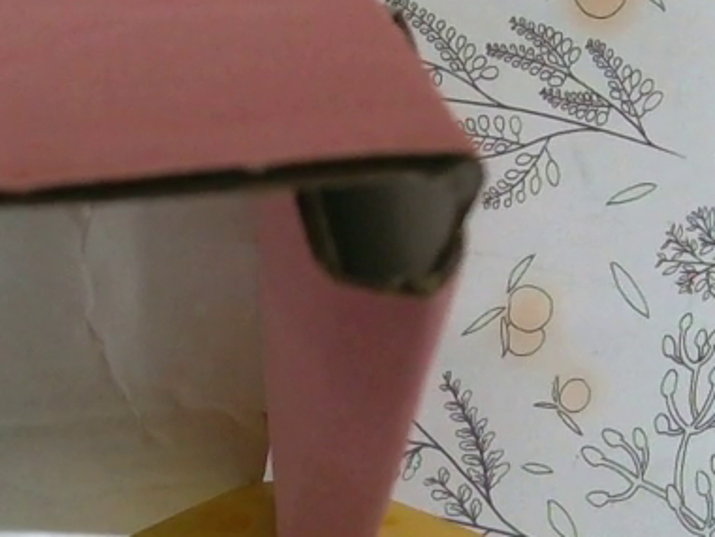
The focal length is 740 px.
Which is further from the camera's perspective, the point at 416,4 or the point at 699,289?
the point at 699,289

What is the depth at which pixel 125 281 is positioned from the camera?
0.116 meters

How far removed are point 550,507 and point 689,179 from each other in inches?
2.74

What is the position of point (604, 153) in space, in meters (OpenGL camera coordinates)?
(0.046, 0.022, -0.142)

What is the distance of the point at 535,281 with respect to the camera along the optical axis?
0.464 ft

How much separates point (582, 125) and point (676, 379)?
2.19 inches

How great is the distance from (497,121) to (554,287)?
3.3 cm

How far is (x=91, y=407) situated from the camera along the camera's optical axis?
0.391ft

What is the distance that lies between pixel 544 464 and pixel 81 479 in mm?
87

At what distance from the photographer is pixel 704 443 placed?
159 millimetres

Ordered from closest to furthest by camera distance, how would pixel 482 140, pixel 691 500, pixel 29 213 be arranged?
pixel 29 213
pixel 482 140
pixel 691 500

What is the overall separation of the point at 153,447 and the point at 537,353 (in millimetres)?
73

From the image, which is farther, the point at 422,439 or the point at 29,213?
the point at 422,439

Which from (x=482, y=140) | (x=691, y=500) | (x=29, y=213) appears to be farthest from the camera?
(x=691, y=500)

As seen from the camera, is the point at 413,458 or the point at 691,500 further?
the point at 691,500

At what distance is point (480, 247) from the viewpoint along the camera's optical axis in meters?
0.137

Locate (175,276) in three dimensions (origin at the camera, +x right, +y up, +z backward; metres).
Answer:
(-0.029, -0.001, -0.117)

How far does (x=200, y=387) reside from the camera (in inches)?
4.84

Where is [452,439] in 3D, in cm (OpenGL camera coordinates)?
(1.7, -3.2, -14.0)

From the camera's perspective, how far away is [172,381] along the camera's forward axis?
0.400 feet

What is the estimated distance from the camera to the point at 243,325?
4.79 inches

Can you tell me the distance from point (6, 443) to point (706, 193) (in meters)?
0.138

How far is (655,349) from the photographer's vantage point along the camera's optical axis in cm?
15.2
